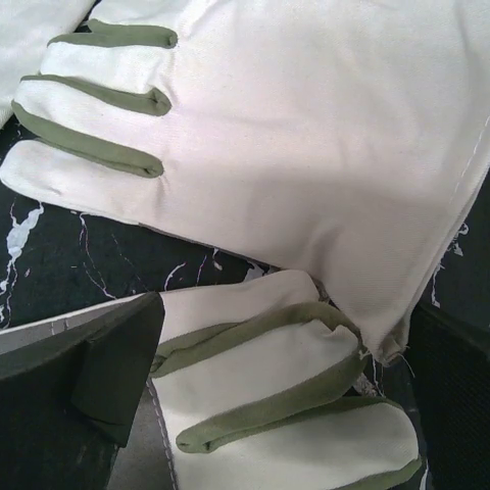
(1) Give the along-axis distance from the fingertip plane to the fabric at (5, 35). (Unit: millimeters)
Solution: 167 millimeters.
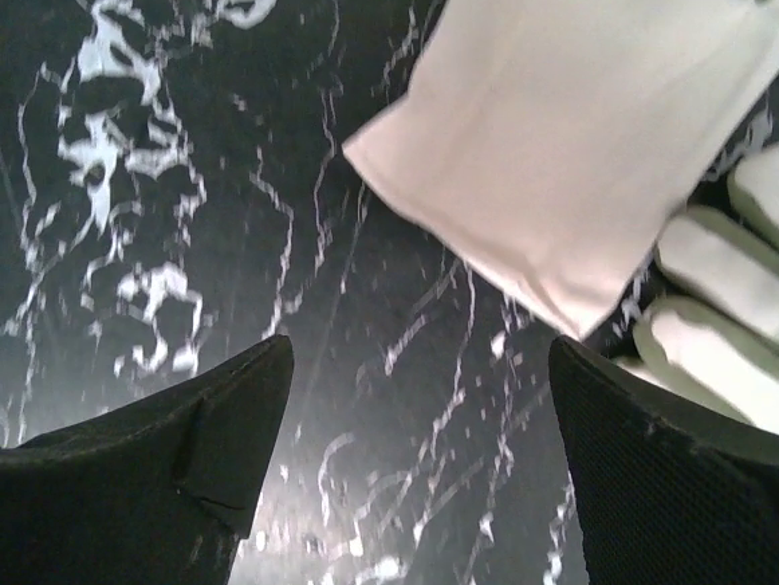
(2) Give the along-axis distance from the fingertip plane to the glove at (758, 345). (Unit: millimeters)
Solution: 42 millimeters.
